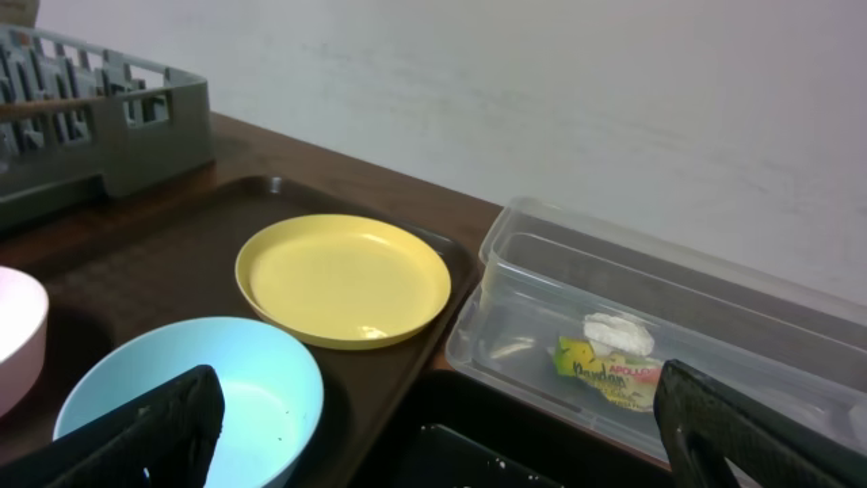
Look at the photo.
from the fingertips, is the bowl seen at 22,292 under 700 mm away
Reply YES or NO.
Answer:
YES
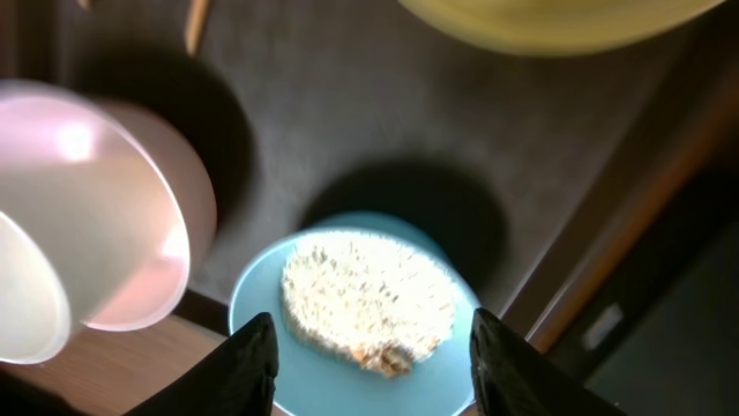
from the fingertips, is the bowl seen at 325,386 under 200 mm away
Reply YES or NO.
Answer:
YES
